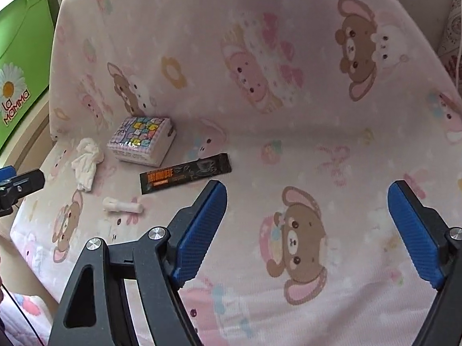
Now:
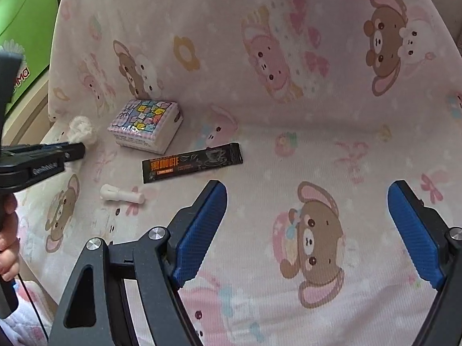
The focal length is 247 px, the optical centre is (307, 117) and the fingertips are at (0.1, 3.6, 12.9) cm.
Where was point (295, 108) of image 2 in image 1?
[279, 117]
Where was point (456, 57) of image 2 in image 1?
[432, 57]
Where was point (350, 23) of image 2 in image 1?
[321, 34]
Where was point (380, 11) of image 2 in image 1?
[350, 19]
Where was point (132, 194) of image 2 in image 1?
[132, 204]
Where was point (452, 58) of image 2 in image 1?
[426, 58]
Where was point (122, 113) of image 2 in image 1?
[119, 130]
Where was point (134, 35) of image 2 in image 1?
[126, 56]
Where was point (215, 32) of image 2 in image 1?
[198, 51]
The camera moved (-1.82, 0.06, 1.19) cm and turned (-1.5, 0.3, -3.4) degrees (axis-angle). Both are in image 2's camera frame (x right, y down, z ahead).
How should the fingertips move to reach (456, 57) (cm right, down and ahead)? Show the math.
Same point in image 1: (432, 57)
Lens distortion: too large to triangulate
Depth by eye ≈ 18.8 cm
Right of the camera ≈ 13.4 cm
Down from the camera ≈ -5.4 cm
Offset = (right, down, depth) - fingertips = (13.4, -5.4, 18.8) - (0.1, 3.6, 12.9) = (13.3, -9.0, 5.9) cm
Would closing now pinch that exact spot? no
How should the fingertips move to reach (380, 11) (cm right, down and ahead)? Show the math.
Same point in image 1: (350, 19)
Lens distortion: too large to triangulate
Depth by eye ≈ 17.0 cm
Right of the camera ≈ 5.6 cm
Down from the camera ≈ -8.1 cm
Offset = (right, down, depth) - fingertips = (5.6, -8.1, 17.0) - (0.1, 3.6, 12.9) = (5.5, -11.7, 4.1) cm
Would closing now pinch that exact spot? no
